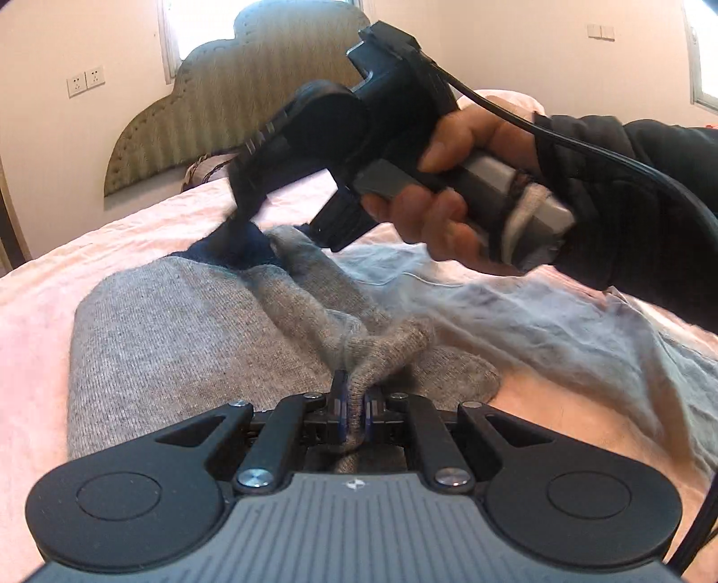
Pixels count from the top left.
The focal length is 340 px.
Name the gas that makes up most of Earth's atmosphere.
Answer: Nitrogen
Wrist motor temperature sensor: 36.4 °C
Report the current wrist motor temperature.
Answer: 36.4 °C
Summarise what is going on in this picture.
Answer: A gripper holds part of a folded grey garment on a bed with pale pink bedding, while a person's hand holds a second black gripper device over it and a blue-grey garment lies nearby.
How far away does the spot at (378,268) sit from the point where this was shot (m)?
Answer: About 0.264 m
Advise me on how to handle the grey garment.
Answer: Grip the fabric gently and move it slowly so it doesn't snag or come unfolded.
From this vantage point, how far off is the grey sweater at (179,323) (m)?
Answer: About 0.173 m
